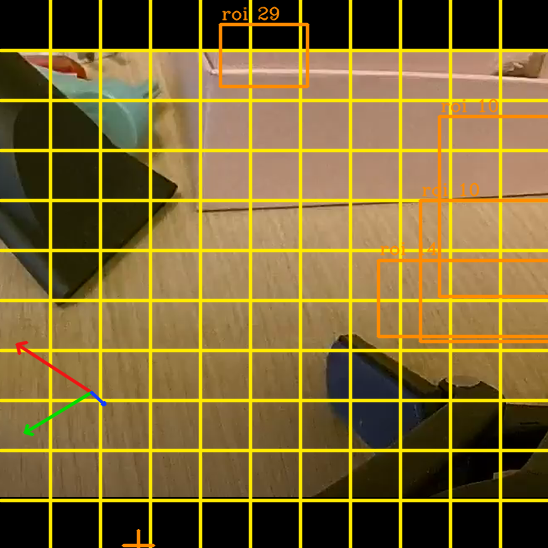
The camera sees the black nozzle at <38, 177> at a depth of 16.3 cm.
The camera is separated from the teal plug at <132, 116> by 19.6 cm.
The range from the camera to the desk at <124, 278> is 17.8 cm.
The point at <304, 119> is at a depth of 18.6 cm.
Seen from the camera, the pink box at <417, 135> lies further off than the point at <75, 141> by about 2.7 cm.
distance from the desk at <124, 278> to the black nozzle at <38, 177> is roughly 3.8 cm
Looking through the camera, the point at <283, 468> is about 14.4 cm away.
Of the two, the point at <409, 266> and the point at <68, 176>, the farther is the point at <409, 266>.
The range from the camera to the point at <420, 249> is 20.7 cm.
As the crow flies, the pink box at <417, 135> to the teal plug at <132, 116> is 9.5 cm.
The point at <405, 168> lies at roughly 21.1 cm from the camera.
